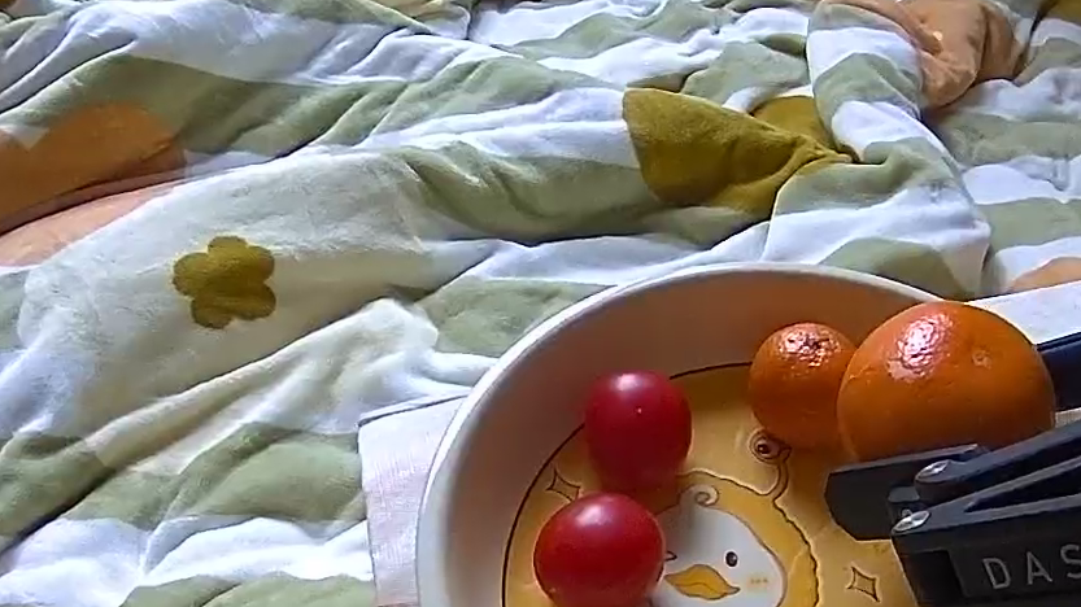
The span of the cherry tomato at (604, 546) from edge to edge is 3 cm.
The estimated depth of the orange at (936, 376) from the camera is 20 cm.
